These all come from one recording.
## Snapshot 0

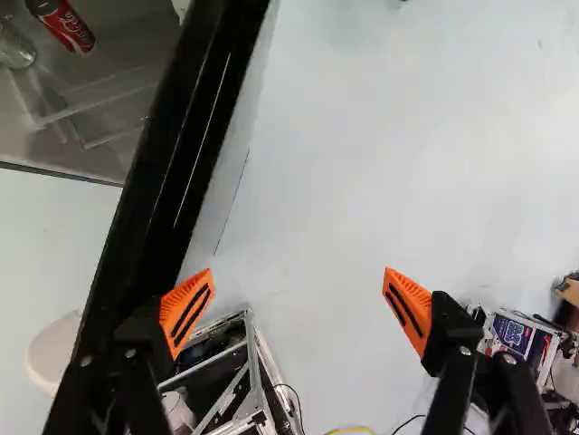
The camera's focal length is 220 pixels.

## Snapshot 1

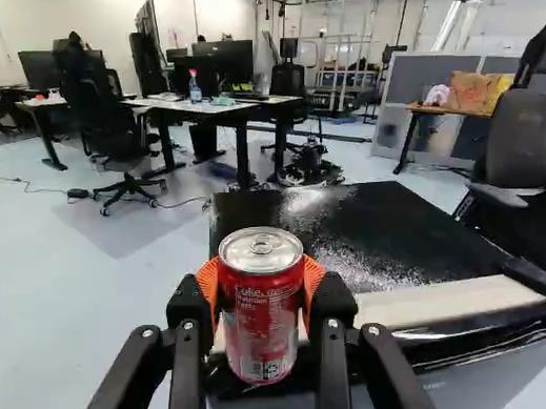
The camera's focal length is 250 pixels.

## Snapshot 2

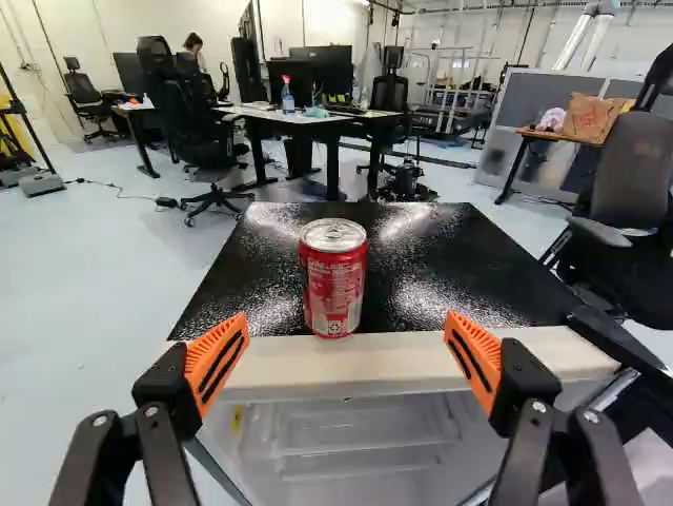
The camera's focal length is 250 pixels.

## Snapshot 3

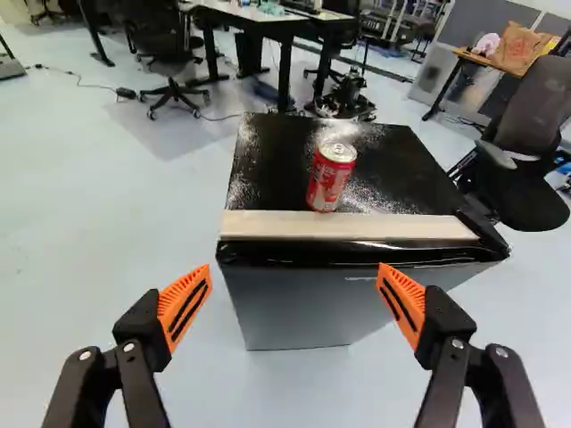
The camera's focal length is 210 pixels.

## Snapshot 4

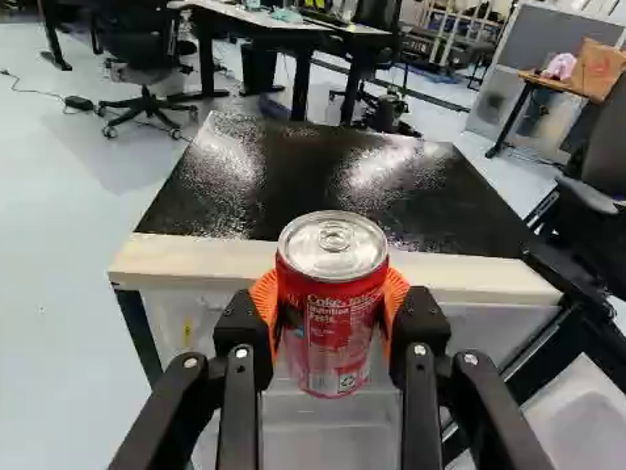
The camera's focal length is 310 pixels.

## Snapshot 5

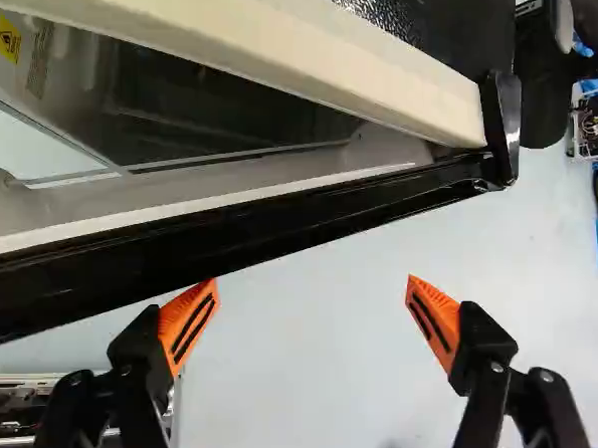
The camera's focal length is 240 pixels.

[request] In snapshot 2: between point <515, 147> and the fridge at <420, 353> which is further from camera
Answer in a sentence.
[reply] From the camera's viewpoint, the farther of point <515, 147> and the fridge at <420, 353> is point <515, 147>.
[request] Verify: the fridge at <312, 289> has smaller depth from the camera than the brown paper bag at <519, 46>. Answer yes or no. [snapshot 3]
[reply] yes
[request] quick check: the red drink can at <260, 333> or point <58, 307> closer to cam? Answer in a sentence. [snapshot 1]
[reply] Of point <58, 307> and the red drink can at <260, 333>, the one nearer the lens is the red drink can at <260, 333>.
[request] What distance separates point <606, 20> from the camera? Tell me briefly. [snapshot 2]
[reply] The scene depth at point <606, 20> is 2220 mm.
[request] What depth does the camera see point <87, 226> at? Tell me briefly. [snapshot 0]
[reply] Point <87, 226> appears at a camera distance of 744 mm.
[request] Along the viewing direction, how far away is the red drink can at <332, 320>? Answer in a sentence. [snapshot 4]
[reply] The z-distance from the camera to the red drink can at <332, 320> is 166 mm.
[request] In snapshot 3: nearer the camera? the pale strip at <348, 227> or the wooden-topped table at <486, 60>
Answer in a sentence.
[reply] The pale strip at <348, 227> and the wooden-topped table at <486, 60> differ in depth, and the closer of them is the pale strip.
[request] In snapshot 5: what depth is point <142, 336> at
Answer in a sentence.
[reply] The distance between the camera and point <142, 336> comes out to 119 mm.
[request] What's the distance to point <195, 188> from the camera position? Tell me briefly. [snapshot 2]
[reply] Point <195, 188> lies at roughly 2782 mm from the camera.
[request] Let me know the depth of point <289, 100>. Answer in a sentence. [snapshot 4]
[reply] The estimated depth of point <289, 100> from the camera is 3158 mm.
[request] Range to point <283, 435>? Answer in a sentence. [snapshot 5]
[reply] The estimated depth of point <283, 435> from the camera is 1009 mm.
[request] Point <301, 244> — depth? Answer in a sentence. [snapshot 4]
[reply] By my estimate, point <301, 244> is 172 mm from the camera.
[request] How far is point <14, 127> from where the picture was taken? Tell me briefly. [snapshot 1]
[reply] Along the camera's viewing axis, point <14, 127> is 4558 mm out.
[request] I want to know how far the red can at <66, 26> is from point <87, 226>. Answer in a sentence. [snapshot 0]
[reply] The segment joining the red can at <66, 26> and point <87, 226> has a length of 635 mm.
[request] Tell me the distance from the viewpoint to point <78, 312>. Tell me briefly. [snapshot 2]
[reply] The z-distance from the camera to point <78, 312> is 1270 mm.
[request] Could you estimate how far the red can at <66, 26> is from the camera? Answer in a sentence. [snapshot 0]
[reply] The estimated depth of the red can at <66, 26> from the camera is 333 mm.
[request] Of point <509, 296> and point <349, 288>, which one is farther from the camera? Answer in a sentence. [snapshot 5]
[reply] Ranking point <349, 288> and point <509, 296> by depth, the farther comes out as point <509, 296>.
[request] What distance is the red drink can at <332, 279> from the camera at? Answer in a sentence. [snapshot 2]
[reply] By my estimate, the red drink can at <332, 279> is 201 mm from the camera.
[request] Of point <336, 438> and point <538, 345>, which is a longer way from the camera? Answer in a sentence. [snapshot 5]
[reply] Comparing point <538, 345> and point <336, 438>, the more distant object is point <538, 345>.
